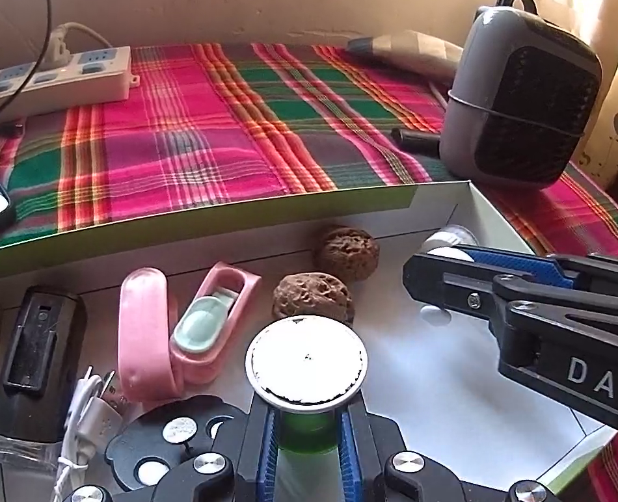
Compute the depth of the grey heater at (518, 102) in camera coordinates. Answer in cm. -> 22.3 centimetres
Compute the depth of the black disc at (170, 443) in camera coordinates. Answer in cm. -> 9.3 centimetres
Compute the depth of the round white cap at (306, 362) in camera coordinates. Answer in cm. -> 10.6 centimetres
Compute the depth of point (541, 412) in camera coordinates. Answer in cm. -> 14.8 centimetres
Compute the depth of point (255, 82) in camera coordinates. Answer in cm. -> 33.7 centimetres
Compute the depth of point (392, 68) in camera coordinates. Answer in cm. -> 43.3 centimetres
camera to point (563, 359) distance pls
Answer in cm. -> 7.0 centimetres
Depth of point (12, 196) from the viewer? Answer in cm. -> 18.3 centimetres
